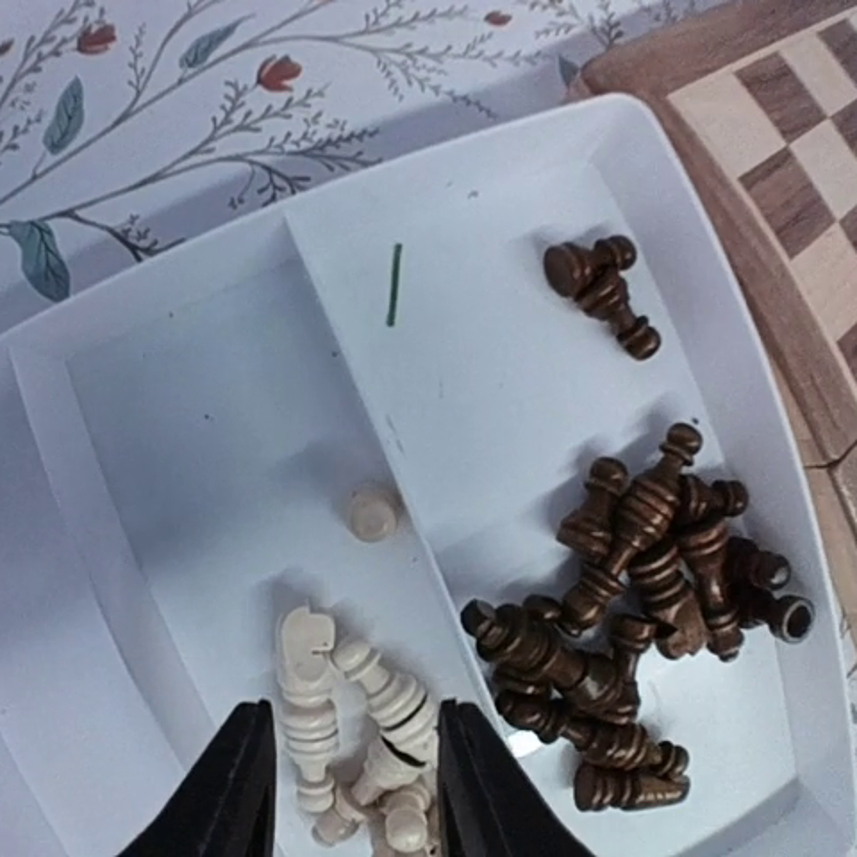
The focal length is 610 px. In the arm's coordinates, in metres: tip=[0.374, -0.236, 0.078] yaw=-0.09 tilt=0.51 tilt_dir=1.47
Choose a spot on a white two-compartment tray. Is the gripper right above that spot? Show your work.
White two-compartment tray: pixel (88, 516)
Where the gripper would land: (356, 619)
Offset right in the image ~ -0.072 m
Offset up in the image ~ 0.030 m
Image right, in the arm's axes = (cos(yaw), sin(yaw)) = (cos(-0.09), sin(-0.09)) = (0.996, -0.090)
Image up, in the arm's axes = (-sin(yaw), cos(yaw)) = (0.090, 0.996)
Move = offset right * image right + offset up * image up = -0.072 * (0.996, -0.090) + 0.030 * (0.090, 0.996) = (-0.069, 0.036) m
New position = tip + move = (0.374, -0.236) + (-0.069, 0.036) = (0.305, -0.200) m
Distance to move = sqrt((-0.069)**2 + 0.036**2) = 0.078 m
Lined up (within 0.02 m)? 0.078 >= 0.02, so no
